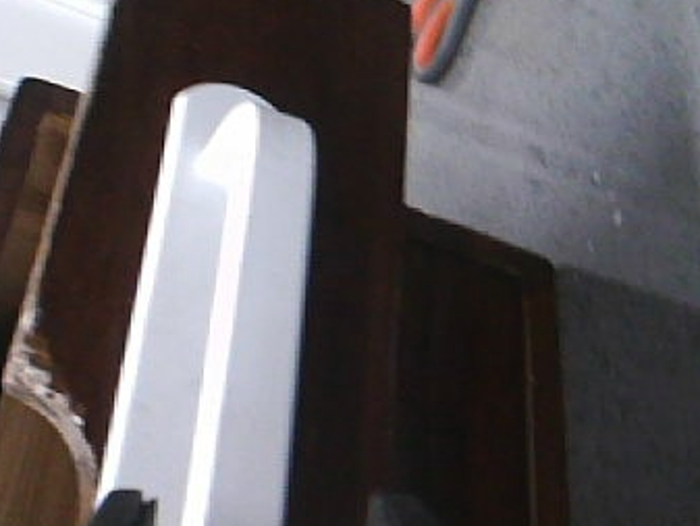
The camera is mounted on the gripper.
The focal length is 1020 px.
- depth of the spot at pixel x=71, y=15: 41 in
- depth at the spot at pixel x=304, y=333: 8 in
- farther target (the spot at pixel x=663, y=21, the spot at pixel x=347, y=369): the spot at pixel x=663, y=21
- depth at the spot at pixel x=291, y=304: 7 in
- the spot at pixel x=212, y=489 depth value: 6 in
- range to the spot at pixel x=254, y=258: 7 in
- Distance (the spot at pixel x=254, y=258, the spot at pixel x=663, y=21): 11 in
